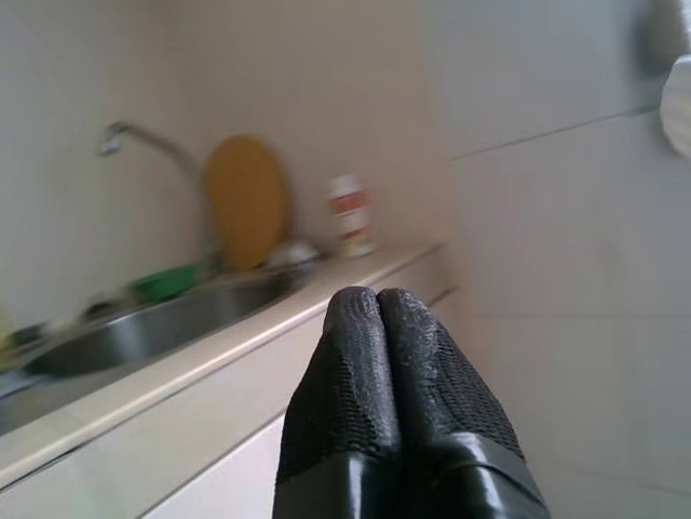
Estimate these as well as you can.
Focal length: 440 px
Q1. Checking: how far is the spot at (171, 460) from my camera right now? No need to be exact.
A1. Around 0.35 m.

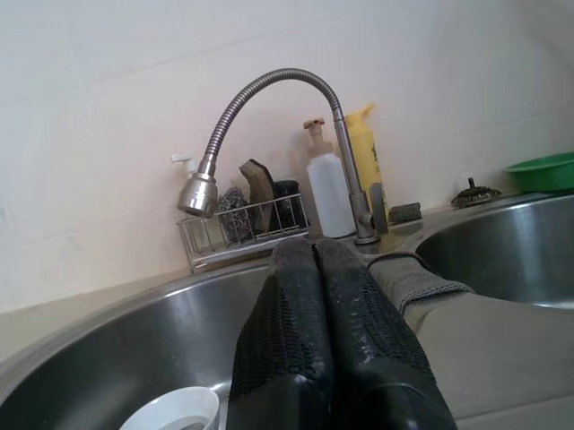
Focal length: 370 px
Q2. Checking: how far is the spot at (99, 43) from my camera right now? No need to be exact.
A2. Around 0.59 m.

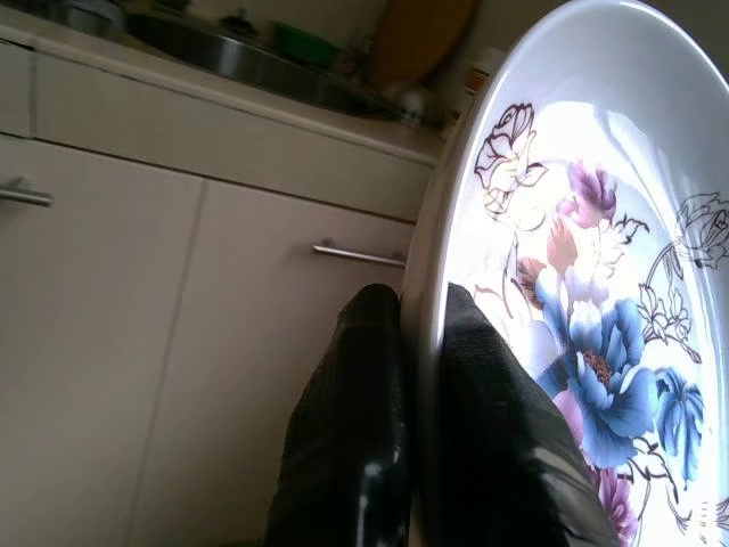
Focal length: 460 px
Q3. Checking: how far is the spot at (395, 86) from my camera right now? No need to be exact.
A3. Around 0.79 m.

